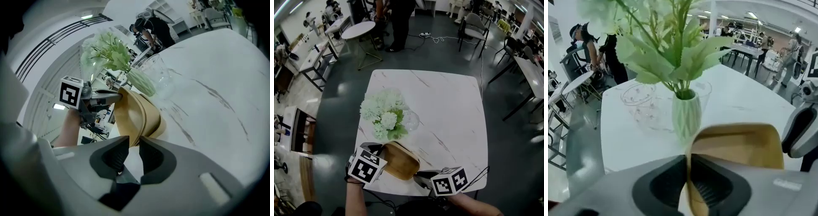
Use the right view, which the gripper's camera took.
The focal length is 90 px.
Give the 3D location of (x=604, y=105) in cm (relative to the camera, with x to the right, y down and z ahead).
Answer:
(-30.6, -1.2, 30.7)

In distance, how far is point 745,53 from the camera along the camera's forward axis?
1128 millimetres

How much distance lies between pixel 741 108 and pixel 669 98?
0.801 feet

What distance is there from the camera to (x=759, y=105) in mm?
286

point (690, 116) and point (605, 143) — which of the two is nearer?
point (690, 116)

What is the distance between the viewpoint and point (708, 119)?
0.818ft

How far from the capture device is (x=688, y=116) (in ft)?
0.450

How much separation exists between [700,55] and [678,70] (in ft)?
0.084

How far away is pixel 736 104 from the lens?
29.2cm

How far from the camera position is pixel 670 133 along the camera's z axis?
225mm

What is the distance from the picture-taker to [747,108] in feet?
0.910

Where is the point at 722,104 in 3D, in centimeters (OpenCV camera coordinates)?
(12.8, -1.2, 29.2)

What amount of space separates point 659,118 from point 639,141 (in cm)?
8.2

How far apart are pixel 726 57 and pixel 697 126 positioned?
3817 millimetres

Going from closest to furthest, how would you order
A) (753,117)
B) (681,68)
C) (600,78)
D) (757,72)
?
(681,68)
(753,117)
(600,78)
(757,72)

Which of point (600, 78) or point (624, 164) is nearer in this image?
point (624, 164)

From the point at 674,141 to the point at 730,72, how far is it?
1.558ft

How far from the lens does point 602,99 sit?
33.1 centimetres

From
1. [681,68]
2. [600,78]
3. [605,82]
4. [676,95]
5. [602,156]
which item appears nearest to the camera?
[681,68]

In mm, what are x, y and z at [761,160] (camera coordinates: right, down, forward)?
(147, 99, 128)

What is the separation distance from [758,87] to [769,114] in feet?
0.576

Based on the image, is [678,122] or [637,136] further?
[637,136]

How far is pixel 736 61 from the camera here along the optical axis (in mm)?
2904
